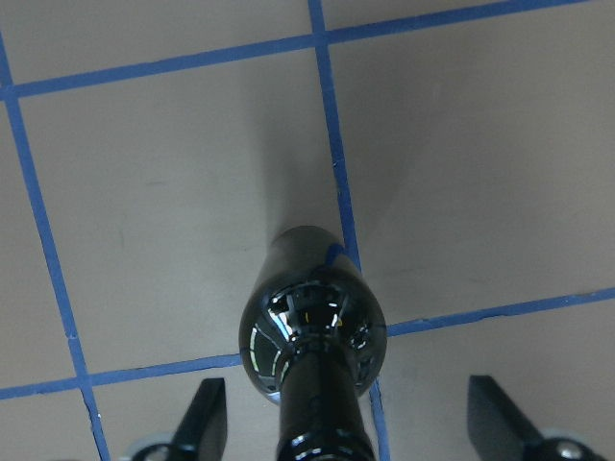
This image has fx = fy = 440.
lens-to-pixel x=4, y=360 distance (cm) = 37.0
Euclidean pixel x=209, y=305–pixel x=549, y=40 (cm) = 33.8
depth of pixel x=578, y=18 (cm) = 33.6
depth of pixel x=34, y=201 (cm) = 34.8
camera-to-pixel x=549, y=40 distance (cm) = 33.8
pixel x=215, y=179 range from camera (cm) = 34.9
